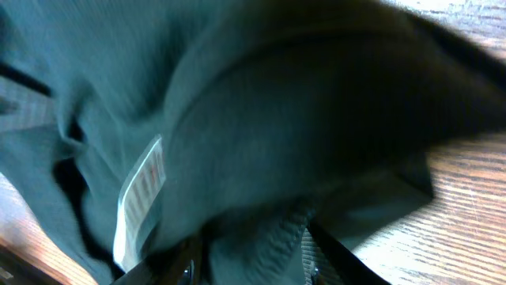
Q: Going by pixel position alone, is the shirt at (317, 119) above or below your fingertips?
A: above
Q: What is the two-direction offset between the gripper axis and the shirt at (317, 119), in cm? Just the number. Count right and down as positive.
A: +2.8, -3.5
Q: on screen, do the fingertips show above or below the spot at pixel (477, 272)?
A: above
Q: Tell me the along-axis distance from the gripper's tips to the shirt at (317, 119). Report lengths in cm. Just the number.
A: 3.0
